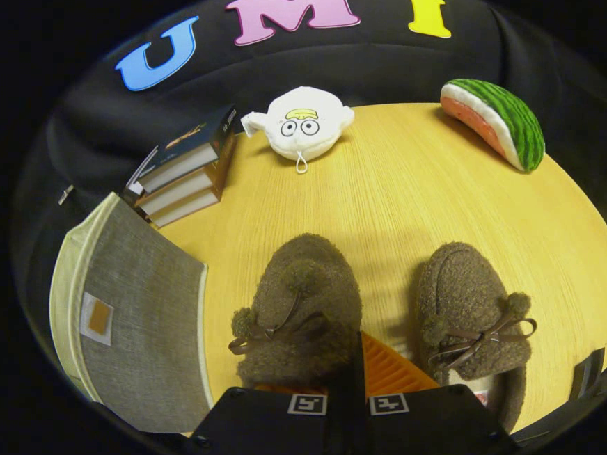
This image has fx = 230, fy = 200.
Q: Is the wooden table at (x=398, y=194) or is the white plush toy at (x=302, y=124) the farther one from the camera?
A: white plush toy
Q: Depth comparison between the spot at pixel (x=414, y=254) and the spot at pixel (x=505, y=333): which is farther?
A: spot at pixel (x=414, y=254)
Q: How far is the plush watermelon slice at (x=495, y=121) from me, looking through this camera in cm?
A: 23.1
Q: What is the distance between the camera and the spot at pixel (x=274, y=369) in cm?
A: 8.8
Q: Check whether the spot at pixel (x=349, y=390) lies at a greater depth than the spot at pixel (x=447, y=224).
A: Nope
